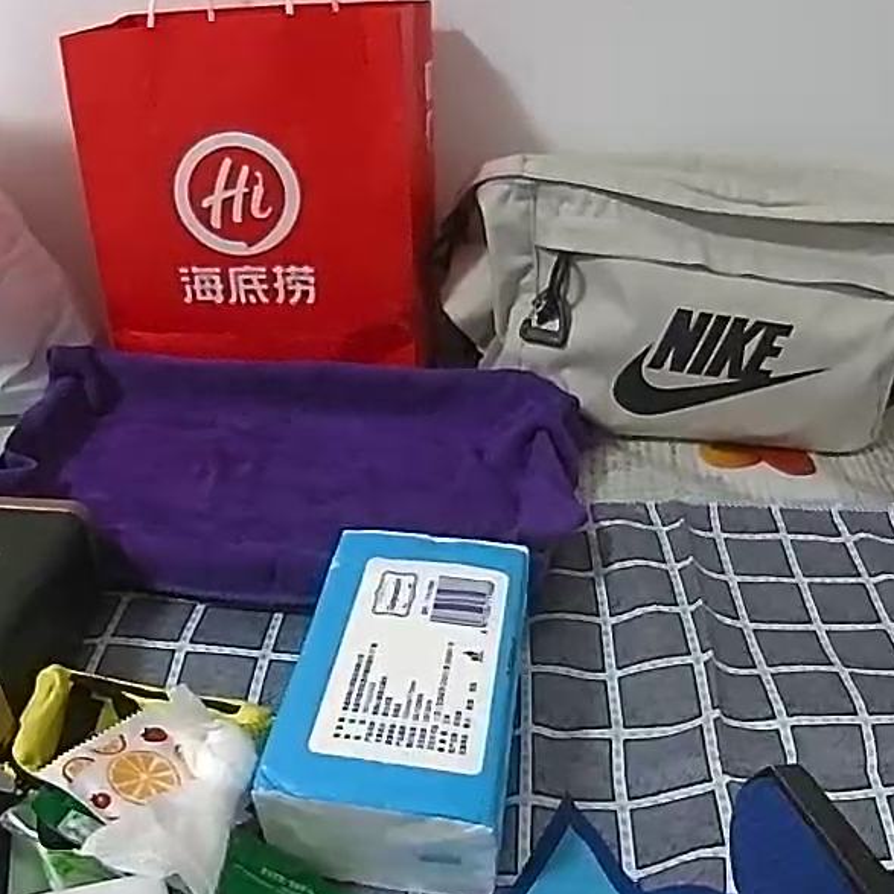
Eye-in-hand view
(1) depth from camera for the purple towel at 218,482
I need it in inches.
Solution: 22.9 in or so.
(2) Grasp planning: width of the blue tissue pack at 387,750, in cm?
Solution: Something like 8.9 cm.
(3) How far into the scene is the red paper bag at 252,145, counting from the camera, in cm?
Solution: It's 56.8 cm away.
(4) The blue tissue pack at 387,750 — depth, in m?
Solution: Estimated at 0.333 m.
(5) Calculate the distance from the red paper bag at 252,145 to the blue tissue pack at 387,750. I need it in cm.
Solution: Roughly 40.1 cm in a straight line.
